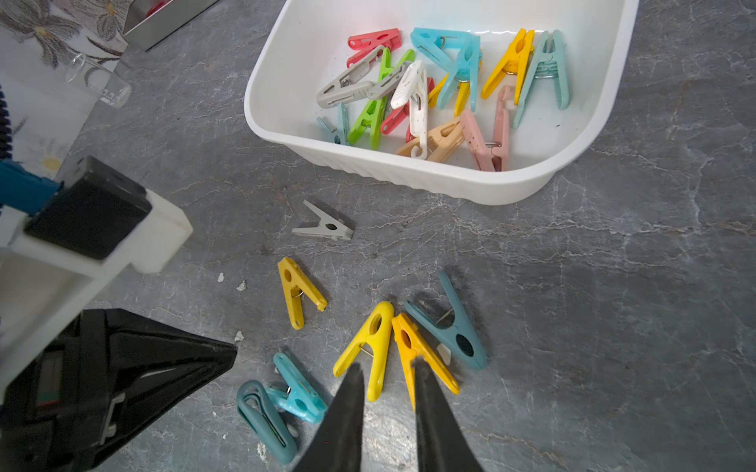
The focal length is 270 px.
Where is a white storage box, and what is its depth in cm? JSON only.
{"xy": [305, 53], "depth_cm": 24.6}
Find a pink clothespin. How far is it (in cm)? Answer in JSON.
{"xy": [492, 158], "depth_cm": 18.1}
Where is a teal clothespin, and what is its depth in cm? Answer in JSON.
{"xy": [458, 336], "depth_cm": 16.5}
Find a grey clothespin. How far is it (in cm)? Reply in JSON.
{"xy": [332, 228], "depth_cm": 22.5}
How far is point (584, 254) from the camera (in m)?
0.16
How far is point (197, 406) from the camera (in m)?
0.23
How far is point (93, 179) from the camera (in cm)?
10.4
